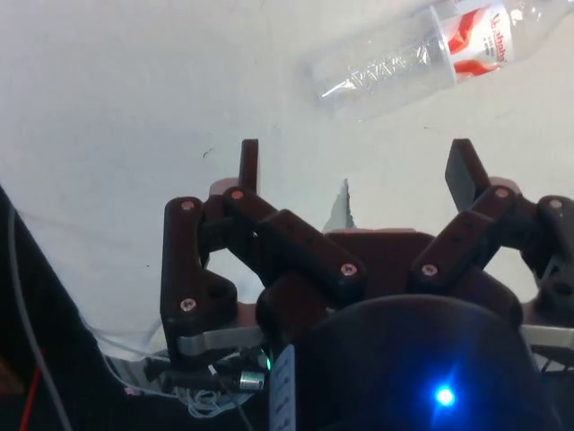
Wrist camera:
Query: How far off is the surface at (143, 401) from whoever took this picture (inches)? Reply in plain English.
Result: Along the camera's viewing axis, the surface at (143, 401) is 40.0in out.
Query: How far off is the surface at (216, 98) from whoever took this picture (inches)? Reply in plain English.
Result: Along the camera's viewing axis, the surface at (216, 98) is 20.5in out.
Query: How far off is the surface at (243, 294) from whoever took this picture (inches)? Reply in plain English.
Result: Along the camera's viewing axis, the surface at (243, 294) is 29.1in out.
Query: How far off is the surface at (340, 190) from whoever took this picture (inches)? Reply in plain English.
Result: Along the camera's viewing axis, the surface at (340, 190) is 24.3in out.
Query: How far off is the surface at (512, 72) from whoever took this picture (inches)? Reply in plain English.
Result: Along the camera's viewing axis, the surface at (512, 72) is 20.1in out.
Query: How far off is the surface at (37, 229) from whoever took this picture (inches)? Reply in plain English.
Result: Along the camera's viewing axis, the surface at (37, 229) is 25.6in out.
